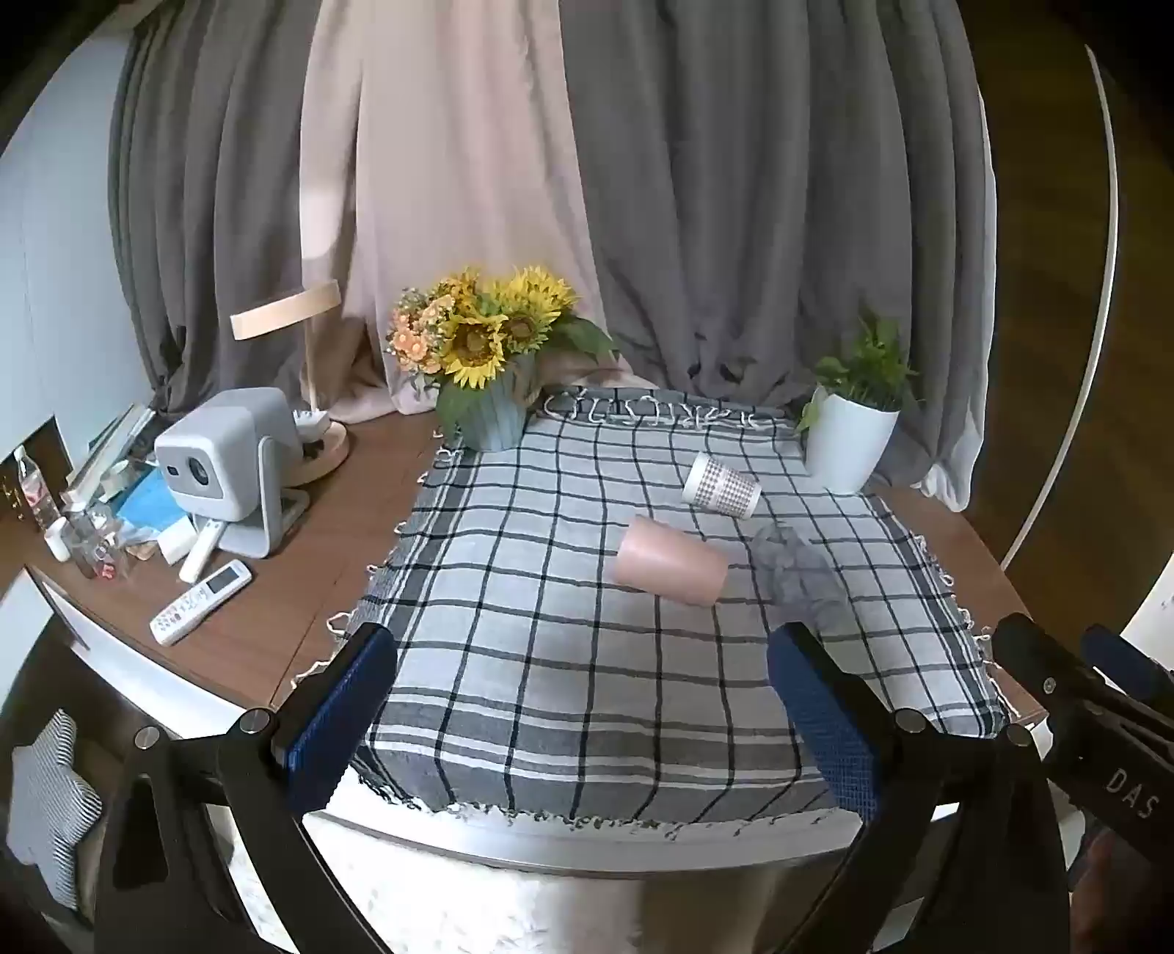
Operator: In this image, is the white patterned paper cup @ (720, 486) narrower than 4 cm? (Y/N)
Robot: N
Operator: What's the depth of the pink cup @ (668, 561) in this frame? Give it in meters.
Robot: 0.426 m
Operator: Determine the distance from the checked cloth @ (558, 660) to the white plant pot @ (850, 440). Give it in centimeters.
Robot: 50.4 cm
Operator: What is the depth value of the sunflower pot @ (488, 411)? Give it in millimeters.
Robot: 641 mm
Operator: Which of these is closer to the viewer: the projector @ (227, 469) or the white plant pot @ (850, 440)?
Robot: the projector
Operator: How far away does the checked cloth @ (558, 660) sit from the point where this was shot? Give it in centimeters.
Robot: 39.2 cm
